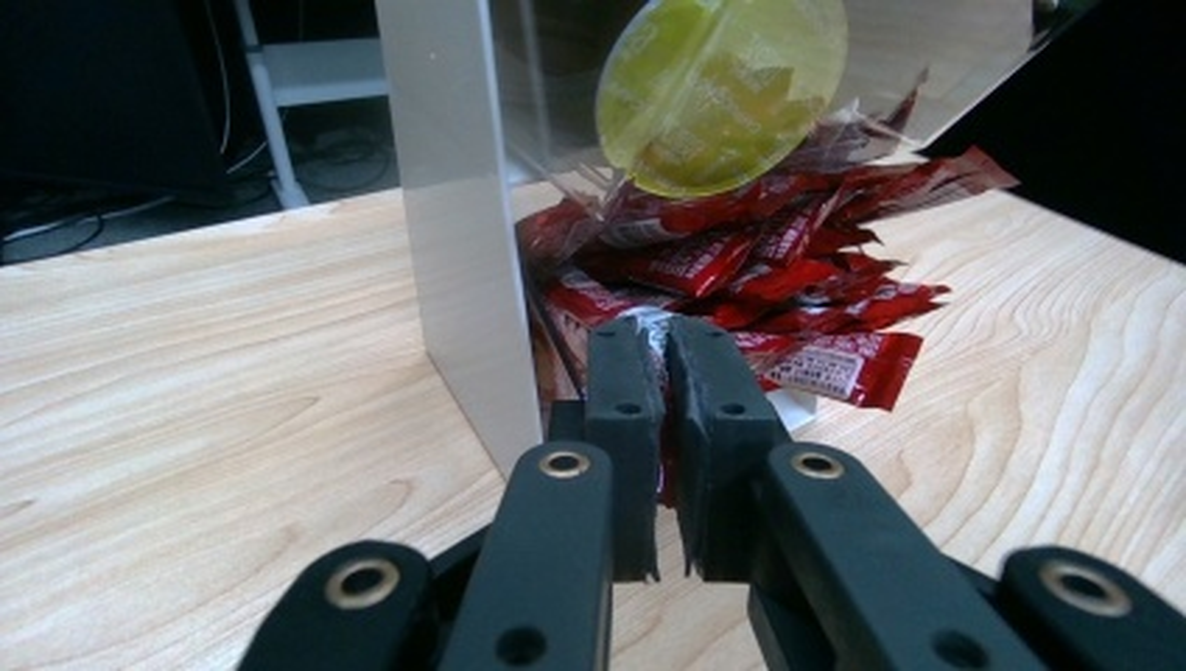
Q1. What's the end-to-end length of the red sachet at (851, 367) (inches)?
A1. 1.4

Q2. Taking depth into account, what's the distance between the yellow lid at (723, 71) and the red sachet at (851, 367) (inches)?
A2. 3.5

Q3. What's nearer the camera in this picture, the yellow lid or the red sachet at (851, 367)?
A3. yellow lid

